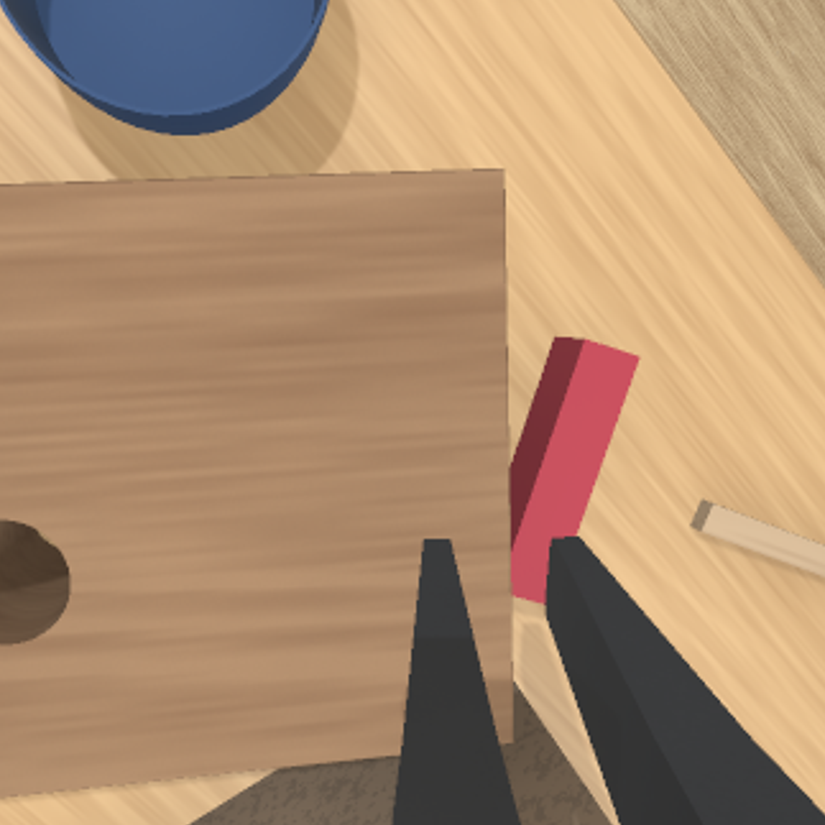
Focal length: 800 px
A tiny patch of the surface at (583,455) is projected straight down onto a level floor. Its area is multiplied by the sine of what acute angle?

90°

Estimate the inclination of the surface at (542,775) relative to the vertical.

0°

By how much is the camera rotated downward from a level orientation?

78°

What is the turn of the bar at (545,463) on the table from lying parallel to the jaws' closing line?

72°

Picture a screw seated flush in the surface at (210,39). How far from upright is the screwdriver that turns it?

0°

